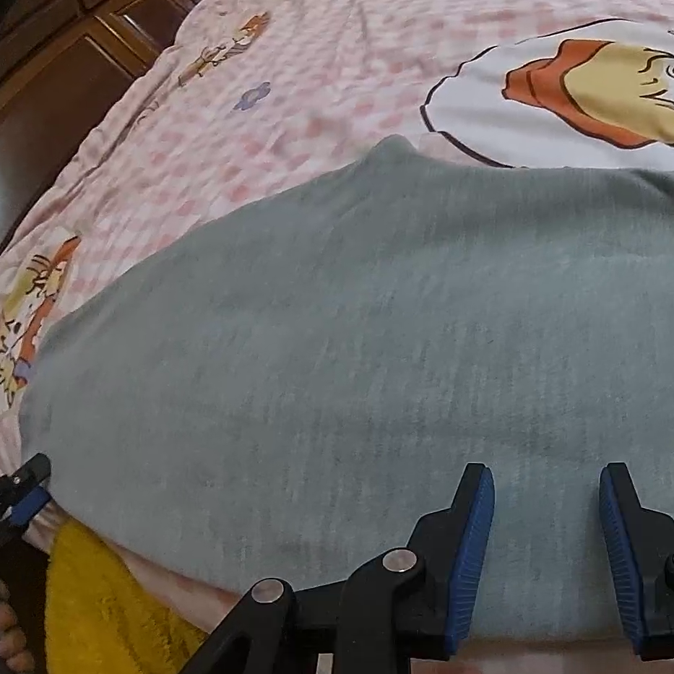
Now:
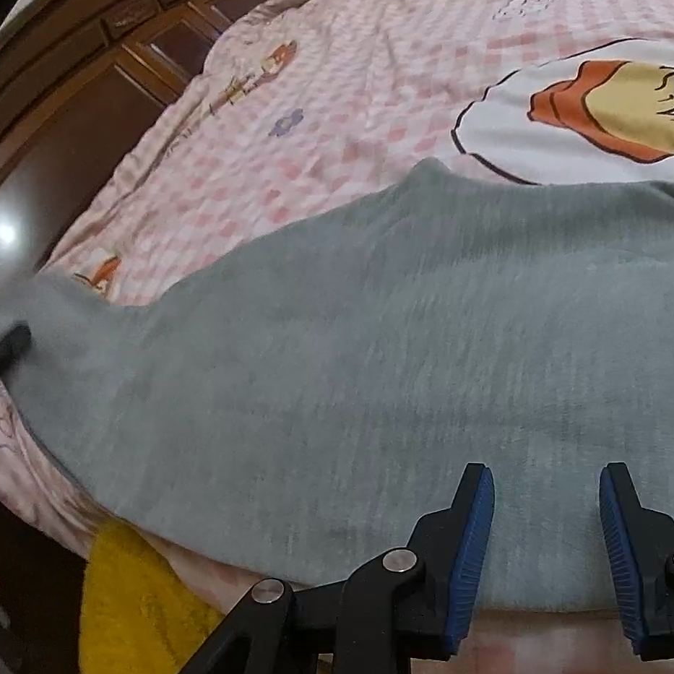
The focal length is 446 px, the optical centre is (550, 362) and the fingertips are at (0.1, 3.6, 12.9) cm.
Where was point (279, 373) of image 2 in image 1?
[227, 370]
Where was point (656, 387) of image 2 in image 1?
[633, 397]
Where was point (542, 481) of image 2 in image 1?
[507, 497]
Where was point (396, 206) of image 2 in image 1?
[356, 187]
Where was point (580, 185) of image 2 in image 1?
[555, 169]
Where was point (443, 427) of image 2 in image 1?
[399, 437]
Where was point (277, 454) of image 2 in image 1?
[226, 460]
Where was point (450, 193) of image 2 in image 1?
[414, 173]
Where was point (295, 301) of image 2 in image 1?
[245, 290]
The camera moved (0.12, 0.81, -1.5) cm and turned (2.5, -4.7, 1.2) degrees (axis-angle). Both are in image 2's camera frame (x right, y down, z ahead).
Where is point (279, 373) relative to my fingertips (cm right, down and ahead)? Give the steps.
Match in image 1: (227, 370)
Lens distortion: significant, but it mostly cancels in the depth
Corrected for the turn = (227, 370) rotated by (-2.5, 4.7, -1.2) degrees = (280, 395)
Disparity in y = 395 − 373 = 22 px
Pixels from centre = 395 − 362 = 33 px
Depth = (focal length × move down − pixels from centre × move ahead) ÷ disparity = (446 × 0.81 − 33 × (-1.5)) ÷ 22 = (361.26 − (-49.5)) ÷ 22 = 410.76 ÷ 22 = 18.7 cm
Right of the camera ≈ -13.2 cm
Down from the camera ≈ 0.5 cm
Offset = (right, down, depth) − fingertips = (-13.2, 0.5, 18.7) − (0.1, 3.6, 12.9) = (-13.3, -3.1, 5.8) cm
Would the fingertips close on that exact spot? no
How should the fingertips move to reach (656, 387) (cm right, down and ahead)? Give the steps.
Match in image 1: (633, 397)
Lens distortion: small
Corrected for the turn = (633, 397) rotated by (-2.5, 4.7, -1.2) degrees = (673, 415)
Disparity in y = 415 − 387 = 28 px
Pixels from centre = 415 − 362 = 53 px
Depth = (focal length × move down − pixels from centre × move ahead) ÷ disparity = (446 × 0.81 − 53 × (-1.5)) ÷ 28 = (361.26 − (-79.5)) ÷ 28 = 440.76 ÷ 28 = 15.7 cm
Right of the camera = (x − centre x) × depth ÷ focal length = (656 − 550) × 15.7 ÷ 446 = 3.7 cm
Down from the camera = (y − centre y) × depth ÷ focal length = (387 − 362) × 15.7 ÷ 446 = 0.9 cm
Offset = (right, down, depth) − fingertips = (3.7, 0.9, 15.7) − (0.1, 3.6, 12.9) = (3.6, -2.7, 2.8) cm
Would the fingertips close on that exact spot? no
